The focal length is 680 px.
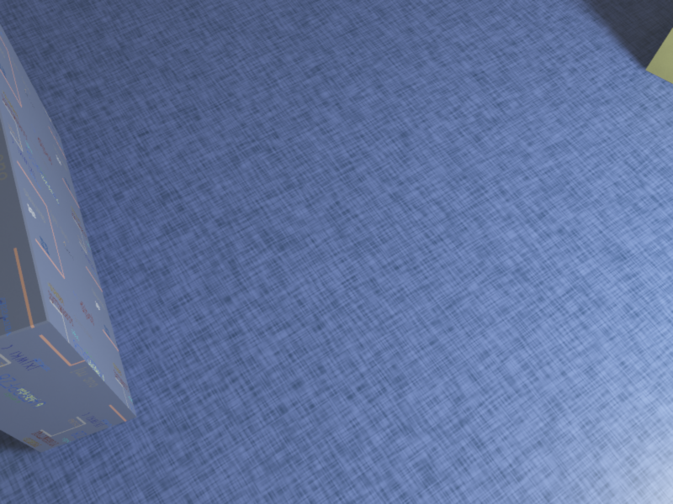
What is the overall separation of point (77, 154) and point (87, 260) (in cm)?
10.8

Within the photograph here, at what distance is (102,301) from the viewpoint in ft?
1.43

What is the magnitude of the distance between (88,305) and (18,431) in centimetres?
7.5

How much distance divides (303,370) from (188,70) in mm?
264

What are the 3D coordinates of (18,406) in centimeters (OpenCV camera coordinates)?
(-15.6, 7.6, 33.5)

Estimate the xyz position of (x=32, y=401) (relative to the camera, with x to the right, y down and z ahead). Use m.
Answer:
(-0.150, 0.074, 0.336)

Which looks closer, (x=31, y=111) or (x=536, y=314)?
(x=31, y=111)

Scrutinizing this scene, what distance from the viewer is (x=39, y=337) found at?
0.926 feet

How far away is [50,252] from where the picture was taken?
323 mm

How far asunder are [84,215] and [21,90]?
10.5cm

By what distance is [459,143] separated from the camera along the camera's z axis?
20.57 inches

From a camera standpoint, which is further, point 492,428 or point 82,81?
point 82,81

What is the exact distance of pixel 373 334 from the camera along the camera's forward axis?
0.45 m

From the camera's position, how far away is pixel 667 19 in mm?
592

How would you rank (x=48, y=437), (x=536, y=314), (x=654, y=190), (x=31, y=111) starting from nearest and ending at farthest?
(x=48, y=437) < (x=31, y=111) < (x=536, y=314) < (x=654, y=190)

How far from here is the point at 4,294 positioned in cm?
27.8

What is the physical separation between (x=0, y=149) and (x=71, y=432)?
0.17 meters

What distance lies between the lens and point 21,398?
328 mm

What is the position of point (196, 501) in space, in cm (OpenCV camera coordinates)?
(-8.1, 14.6, 39.8)

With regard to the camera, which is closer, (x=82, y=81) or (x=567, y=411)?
(x=567, y=411)

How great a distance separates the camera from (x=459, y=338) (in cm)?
45.0

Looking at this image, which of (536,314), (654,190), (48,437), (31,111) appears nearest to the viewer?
(48,437)
